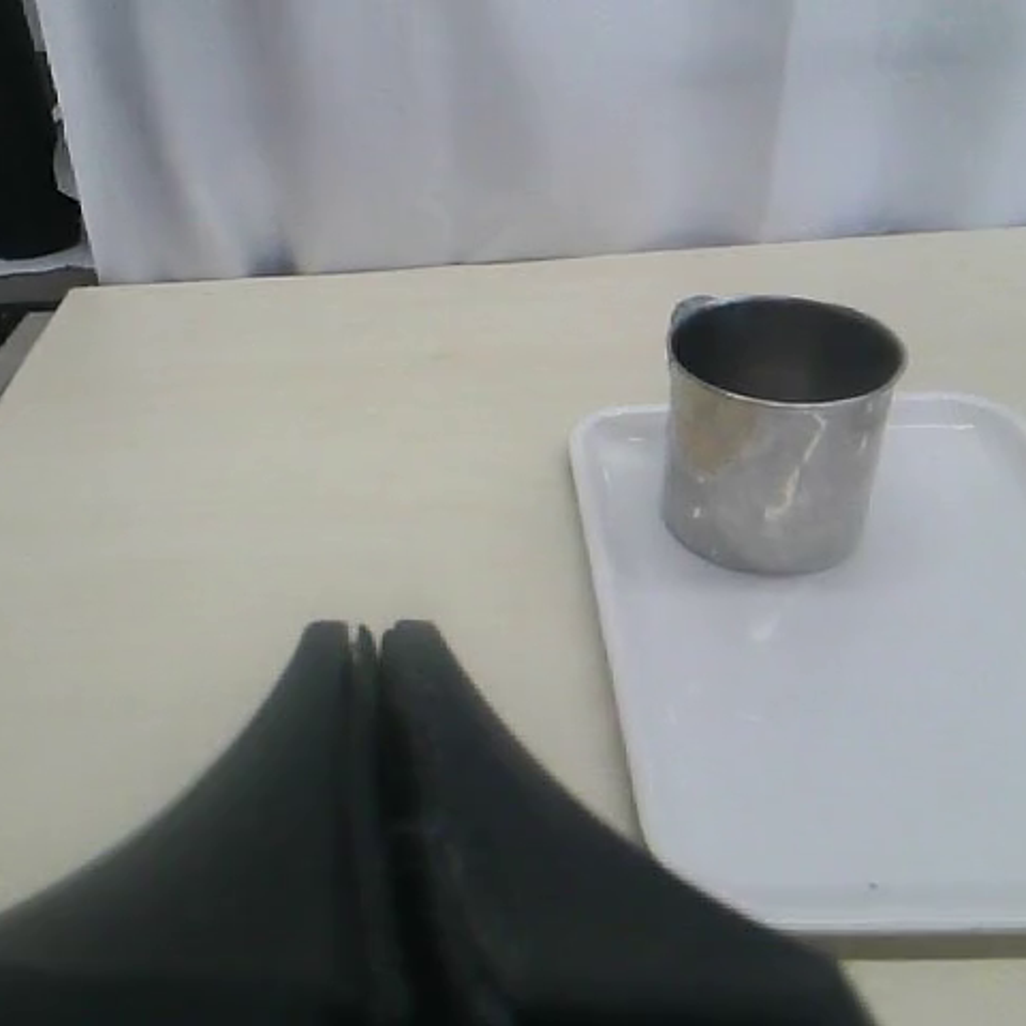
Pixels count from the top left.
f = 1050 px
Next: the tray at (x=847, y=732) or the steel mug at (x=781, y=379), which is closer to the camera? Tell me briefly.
The tray is nearer.
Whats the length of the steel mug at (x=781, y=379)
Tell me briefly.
My estimate is 11.3 cm.
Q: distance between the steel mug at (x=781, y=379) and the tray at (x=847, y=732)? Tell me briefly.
Around 15.7 cm.
